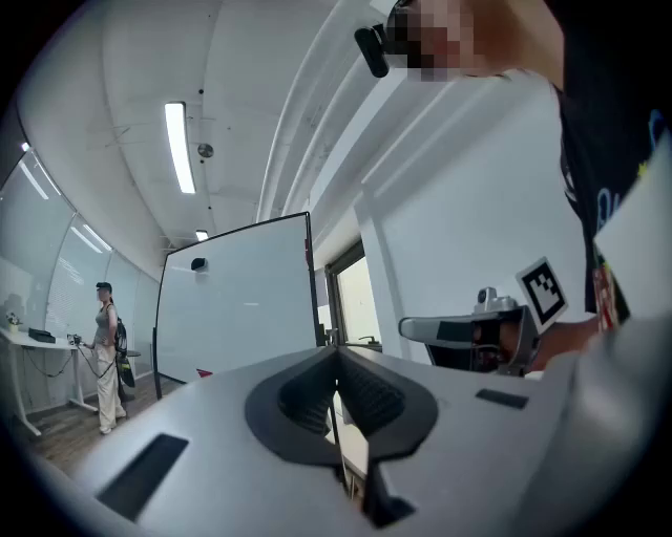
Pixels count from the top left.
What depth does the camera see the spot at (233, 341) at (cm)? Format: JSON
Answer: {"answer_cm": 64.2}
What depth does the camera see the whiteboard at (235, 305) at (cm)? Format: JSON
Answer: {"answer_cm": 69.9}
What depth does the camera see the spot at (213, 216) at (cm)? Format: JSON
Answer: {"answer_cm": 268.5}
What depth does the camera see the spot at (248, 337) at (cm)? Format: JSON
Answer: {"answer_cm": 64.2}
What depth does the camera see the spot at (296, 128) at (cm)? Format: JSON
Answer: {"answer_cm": 63.8}
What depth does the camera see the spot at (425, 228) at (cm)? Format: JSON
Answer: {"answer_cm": 57.0}
